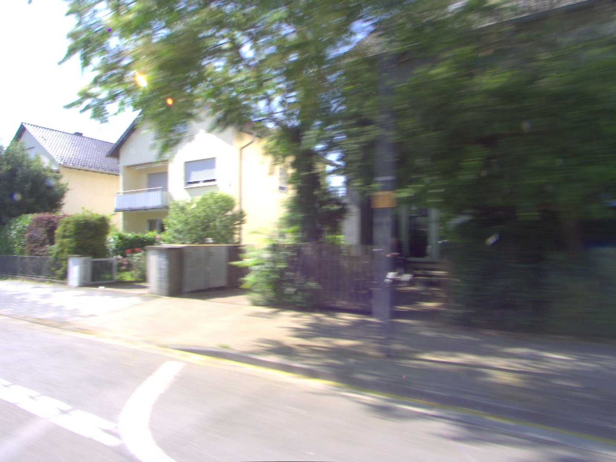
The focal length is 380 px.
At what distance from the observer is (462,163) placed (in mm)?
5514

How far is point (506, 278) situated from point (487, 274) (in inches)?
11.8

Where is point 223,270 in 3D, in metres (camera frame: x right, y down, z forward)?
(-2.54, 1.12, 11.11)

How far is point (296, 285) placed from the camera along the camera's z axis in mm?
7787

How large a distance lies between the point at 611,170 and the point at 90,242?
13.2 meters

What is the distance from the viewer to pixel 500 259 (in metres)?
7.30

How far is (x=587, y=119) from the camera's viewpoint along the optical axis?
15.5 feet

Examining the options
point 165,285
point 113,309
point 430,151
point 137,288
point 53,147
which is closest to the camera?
point 430,151

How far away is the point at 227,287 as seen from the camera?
11.5 m

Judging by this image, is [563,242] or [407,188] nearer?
[407,188]

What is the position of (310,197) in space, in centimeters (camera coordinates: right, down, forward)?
(5, -68, 795)

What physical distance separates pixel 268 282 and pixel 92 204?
25891 millimetres

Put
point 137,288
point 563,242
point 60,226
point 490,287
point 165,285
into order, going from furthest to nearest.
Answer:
point 60,226, point 137,288, point 165,285, point 563,242, point 490,287

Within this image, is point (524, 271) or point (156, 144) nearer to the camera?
point (524, 271)

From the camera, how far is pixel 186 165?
20.2m

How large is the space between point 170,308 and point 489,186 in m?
6.61

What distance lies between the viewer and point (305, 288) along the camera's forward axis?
775 centimetres

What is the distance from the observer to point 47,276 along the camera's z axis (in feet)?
42.3

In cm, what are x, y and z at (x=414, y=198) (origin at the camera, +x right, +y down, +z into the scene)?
(179, -52, 650)

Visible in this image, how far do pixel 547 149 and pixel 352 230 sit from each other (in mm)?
7471

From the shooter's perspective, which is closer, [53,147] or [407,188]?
[407,188]

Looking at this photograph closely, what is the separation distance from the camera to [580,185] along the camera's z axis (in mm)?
4706

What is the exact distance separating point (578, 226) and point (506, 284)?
6.72ft
